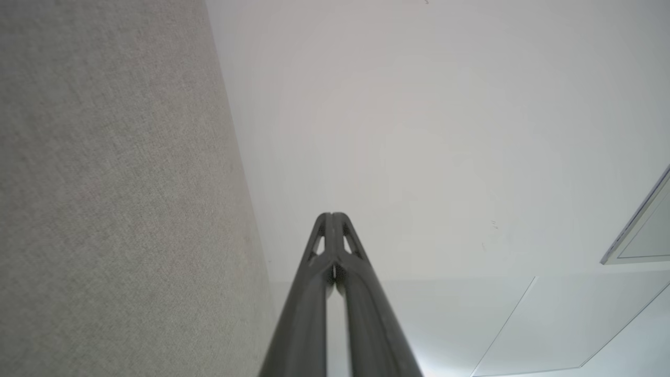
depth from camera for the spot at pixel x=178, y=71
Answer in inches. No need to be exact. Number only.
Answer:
9
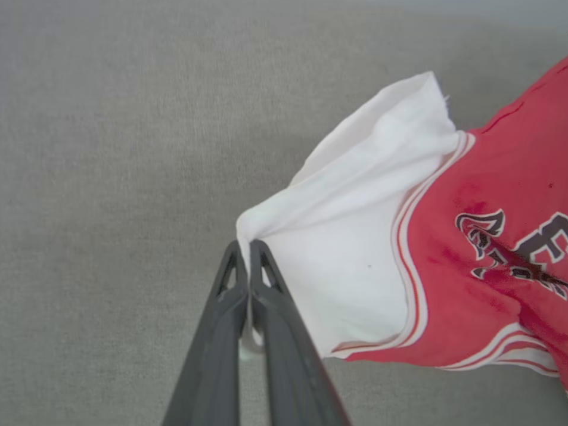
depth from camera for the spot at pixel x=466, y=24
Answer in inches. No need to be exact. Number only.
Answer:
14
